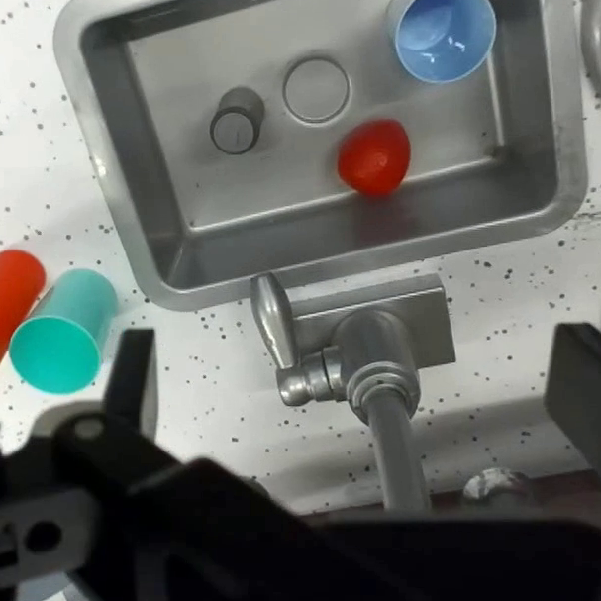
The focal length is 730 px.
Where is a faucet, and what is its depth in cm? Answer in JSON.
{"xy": [377, 350], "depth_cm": 37.5}
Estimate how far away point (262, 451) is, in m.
0.496
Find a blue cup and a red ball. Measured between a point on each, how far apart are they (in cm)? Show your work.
Blue cup: at (445, 33), depth ≈ 37.7 cm
Red ball: at (374, 157), depth ≈ 42.3 cm
Offset across the image ≈ 6.4 cm
Depth offset = 42.3 - 37.7 = 4.6 cm
Total distance = √(offset across the image² + depth offset²) = √(6.4² + 4.6²) = 7.9 cm
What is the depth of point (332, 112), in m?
0.455
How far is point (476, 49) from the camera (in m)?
0.362
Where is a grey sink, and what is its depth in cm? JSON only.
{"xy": [562, 112], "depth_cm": 35.6}
